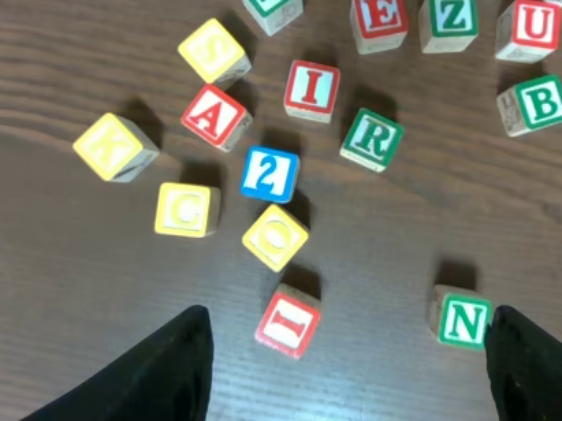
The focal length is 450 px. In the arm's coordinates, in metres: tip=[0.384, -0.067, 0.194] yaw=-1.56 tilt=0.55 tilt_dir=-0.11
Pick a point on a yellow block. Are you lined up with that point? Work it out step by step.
Yellow block: at (278, 235)
Going straight down, the gripper lands at: (321, 251)
Offset right in the image ≈ -0.027 m
Offset up in the image ≈ 0.011 m
Image right, in the arm's axes = (cos(yaw), sin(yaw)) = (cos(-1.56), sin(-1.56)) = (0.011, -1.000)
Image up, in the arm's axes = (-sin(yaw), cos(yaw)) = (1.000, 0.011)
Move = offset right × image right + offset up × image up = -0.027 × (0.011, -1.000) + 0.011 × (1.000, 0.011) = (0.011, 0.027) m
New position = tip + move = (0.384, -0.067) + (0.011, 0.027) = (0.395, -0.040) m
Distance to move = √(0.011² + 0.027²) = 0.029 m
Lined up (within 0.02 m)? 0.029 ≥ 0.02, so no
